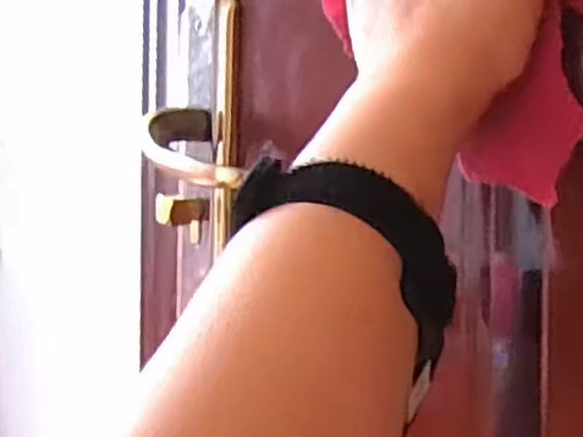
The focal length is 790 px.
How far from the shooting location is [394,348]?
21.4cm

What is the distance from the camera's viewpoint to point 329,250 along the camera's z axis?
0.210 metres

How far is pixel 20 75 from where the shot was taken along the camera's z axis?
88.3 cm

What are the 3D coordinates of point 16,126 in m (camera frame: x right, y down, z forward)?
(-0.310, -0.104, 0.877)

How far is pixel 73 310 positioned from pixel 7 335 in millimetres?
109

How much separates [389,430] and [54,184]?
800 millimetres

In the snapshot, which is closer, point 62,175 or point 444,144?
point 444,144

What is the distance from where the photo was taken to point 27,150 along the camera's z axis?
895 mm

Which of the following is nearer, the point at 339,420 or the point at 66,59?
the point at 339,420

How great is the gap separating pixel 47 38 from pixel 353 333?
2.659 ft

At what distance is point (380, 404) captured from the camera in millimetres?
204

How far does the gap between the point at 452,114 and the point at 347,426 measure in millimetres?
124

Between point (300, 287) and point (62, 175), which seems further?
point (62, 175)

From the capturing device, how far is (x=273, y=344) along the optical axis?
0.608ft

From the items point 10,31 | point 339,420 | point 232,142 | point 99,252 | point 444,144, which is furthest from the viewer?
point 99,252

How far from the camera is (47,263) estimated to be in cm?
94.0

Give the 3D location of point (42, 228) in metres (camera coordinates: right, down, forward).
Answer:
(-0.294, 0.012, 0.927)

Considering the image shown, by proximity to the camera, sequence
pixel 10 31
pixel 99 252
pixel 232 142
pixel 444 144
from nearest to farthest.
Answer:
1. pixel 444 144
2. pixel 232 142
3. pixel 10 31
4. pixel 99 252

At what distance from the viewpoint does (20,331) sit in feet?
3.007

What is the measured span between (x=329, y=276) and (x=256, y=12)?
0.264 metres

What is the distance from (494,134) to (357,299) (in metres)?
0.127

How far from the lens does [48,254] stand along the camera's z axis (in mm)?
940

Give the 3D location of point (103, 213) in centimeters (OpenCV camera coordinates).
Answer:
(-24.3, -0.7, 101.2)
